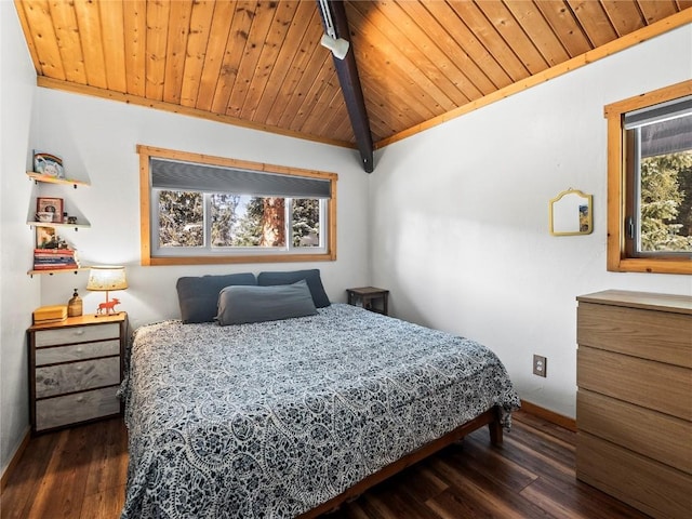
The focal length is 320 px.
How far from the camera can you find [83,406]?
7.14ft

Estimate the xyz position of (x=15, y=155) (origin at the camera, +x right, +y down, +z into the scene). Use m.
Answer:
(-1.89, -0.60, 1.86)

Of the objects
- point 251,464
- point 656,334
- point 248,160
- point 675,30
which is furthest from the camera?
point 248,160

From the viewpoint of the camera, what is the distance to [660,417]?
1.42 m

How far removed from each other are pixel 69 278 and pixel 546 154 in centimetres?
358

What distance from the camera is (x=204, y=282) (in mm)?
2725

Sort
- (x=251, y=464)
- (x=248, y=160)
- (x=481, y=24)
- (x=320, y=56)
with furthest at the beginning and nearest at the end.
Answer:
(x=248, y=160), (x=320, y=56), (x=481, y=24), (x=251, y=464)

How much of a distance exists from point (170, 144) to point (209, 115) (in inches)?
17.7

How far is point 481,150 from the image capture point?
2.69 metres

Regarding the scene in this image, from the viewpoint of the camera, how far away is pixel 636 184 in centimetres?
195

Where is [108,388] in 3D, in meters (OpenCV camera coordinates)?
(-1.65, 0.90, 2.25)

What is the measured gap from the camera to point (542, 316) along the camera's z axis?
7.61 ft

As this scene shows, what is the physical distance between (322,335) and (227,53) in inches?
88.4

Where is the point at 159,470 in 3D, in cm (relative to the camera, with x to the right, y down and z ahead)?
(-59, 66, 102)

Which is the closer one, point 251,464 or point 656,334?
point 251,464

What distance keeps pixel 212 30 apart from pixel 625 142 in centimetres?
280

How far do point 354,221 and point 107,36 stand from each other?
261 centimetres

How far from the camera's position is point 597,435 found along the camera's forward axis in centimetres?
161

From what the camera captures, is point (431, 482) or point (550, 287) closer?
point (431, 482)

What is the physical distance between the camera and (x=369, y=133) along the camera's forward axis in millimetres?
3533

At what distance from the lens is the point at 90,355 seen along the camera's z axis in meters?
2.20

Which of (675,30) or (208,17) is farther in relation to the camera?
(208,17)

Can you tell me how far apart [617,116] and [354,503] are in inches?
102
